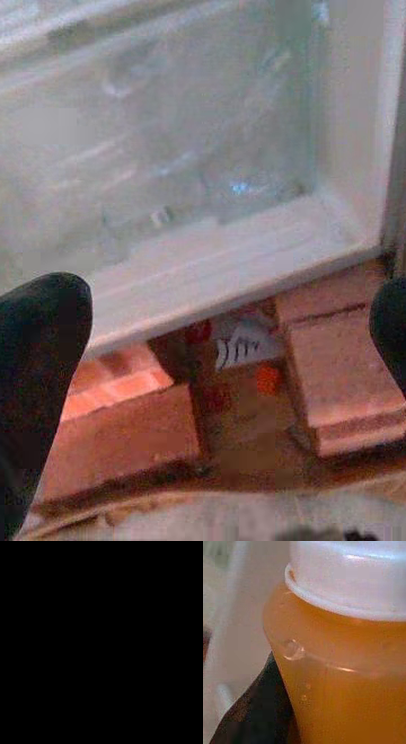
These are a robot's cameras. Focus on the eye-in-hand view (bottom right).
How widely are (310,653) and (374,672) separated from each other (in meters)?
0.012

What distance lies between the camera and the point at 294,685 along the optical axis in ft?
0.202

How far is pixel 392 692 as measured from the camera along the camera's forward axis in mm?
54

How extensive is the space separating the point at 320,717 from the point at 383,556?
34 mm

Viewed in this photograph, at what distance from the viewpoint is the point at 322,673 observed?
0.182 feet

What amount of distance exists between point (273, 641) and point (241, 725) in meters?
0.018

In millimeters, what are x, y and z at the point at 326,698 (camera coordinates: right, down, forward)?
(4, 11, 58)

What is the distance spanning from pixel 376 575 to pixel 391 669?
1.7cm

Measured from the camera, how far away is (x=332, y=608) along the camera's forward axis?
0.057 meters

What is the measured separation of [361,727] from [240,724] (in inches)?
0.95

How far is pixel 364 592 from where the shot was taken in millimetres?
54

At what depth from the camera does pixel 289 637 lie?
0.060 meters

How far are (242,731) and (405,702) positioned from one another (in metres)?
0.032

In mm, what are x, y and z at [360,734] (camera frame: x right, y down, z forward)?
(11, 18, 60)

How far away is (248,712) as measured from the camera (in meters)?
0.063

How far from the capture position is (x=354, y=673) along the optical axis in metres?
0.053

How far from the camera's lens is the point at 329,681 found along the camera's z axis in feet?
0.182

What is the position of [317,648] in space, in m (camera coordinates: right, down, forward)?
(0.002, 0.001, 0.056)
